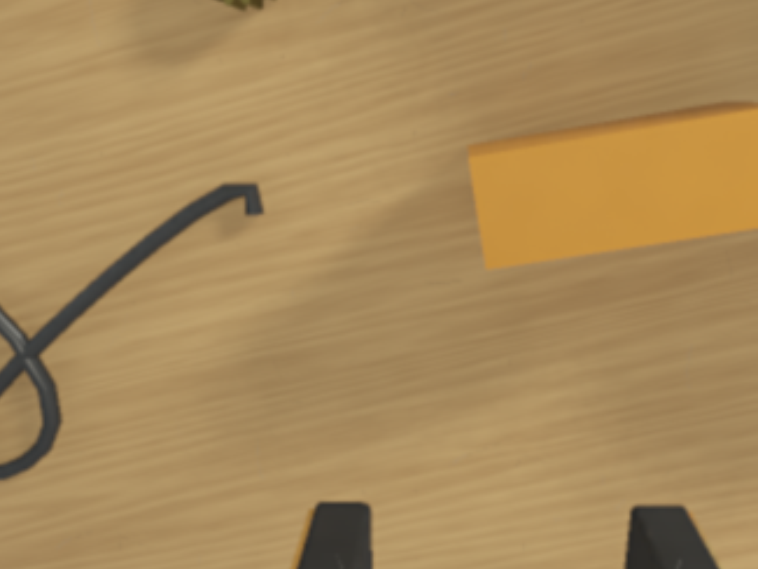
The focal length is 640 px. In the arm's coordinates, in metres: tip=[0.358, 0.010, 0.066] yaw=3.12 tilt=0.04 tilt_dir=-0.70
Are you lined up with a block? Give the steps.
Block: at (635, 183)
Where the gripper would land: (481, 305)
Offset right in the image ≈ 0.039 m
Offset up in the image ≈ 0.051 m
Image right, in the arm's axes = (cos(yaw), sin(yaw)) = (cos(3.12), sin(3.12)) = (-1.000, 0.022)
Image up, in the arm's axes = (-sin(yaw), cos(yaw)) = (-0.022, -1.000)
Move = offset right · image right + offset up · image up = 0.039 · (-1.000, 0.022) + 0.051 · (-0.022, -1.000) = (-0.040, -0.050) m
Goal = tip + move = (0.358, 0.010) + (-0.040, -0.050) = (0.318, -0.040) m
Distance to move = √((-0.040)² + (-0.050)²) = 0.064 m
Lined up (within 0.02 m)? 0.064 ≥ 0.02, so no
